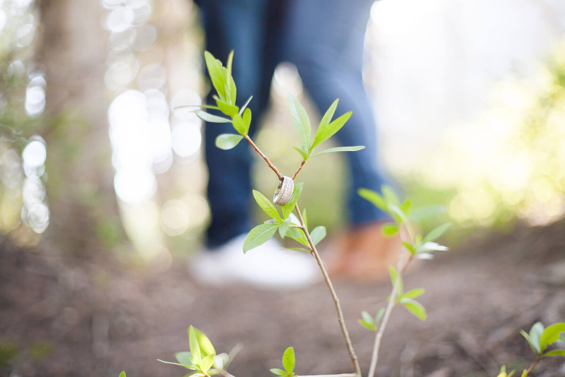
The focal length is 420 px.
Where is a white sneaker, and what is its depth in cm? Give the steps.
Position in the image: (255, 266)
Edges: (191, 263), (321, 272)
Size in the image = √((321 − 191)² + (272 − 263)²) = 130 px
Actual size ≈ 32.4 cm
Depth = focal length × actual size ÷ size in the image = 420 × 32.4 ÷ 130 = 104.7 cm
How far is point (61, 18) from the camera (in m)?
1.026
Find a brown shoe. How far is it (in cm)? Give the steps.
Position in the image: (363, 253)
Edges: (326, 263), (401, 244)
Size in the image = √((401 − 326)² + (263 − 244)²) = 77 px
Actual size ≈ 17.0 cm
Depth = focal length × actual size ÷ size in the image = 420 × 17.0 ÷ 77 = 92.7 cm
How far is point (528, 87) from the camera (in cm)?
73.4
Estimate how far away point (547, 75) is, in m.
0.686
